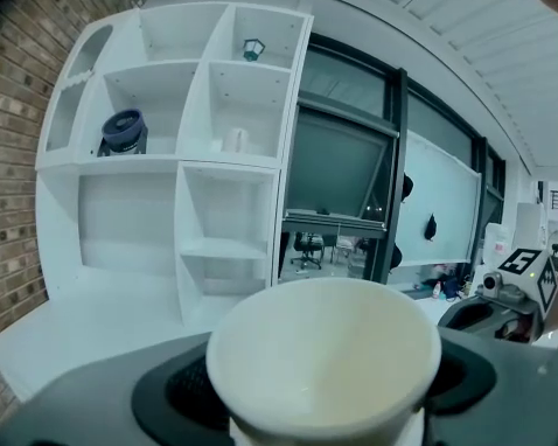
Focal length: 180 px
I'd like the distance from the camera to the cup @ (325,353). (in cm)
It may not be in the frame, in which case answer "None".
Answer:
8.9 centimetres
